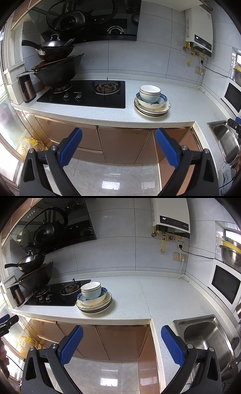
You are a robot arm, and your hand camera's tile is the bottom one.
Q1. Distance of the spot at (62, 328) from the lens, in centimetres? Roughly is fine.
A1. Looks like 54 cm.

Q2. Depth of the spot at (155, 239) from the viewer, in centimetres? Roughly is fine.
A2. The depth is 69 cm.

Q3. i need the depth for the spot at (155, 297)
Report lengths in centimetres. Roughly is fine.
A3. It's 58 cm away.

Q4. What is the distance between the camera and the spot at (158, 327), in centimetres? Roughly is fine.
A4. 38 cm.

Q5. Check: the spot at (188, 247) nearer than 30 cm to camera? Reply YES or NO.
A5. NO

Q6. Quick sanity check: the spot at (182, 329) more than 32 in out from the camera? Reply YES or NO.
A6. NO

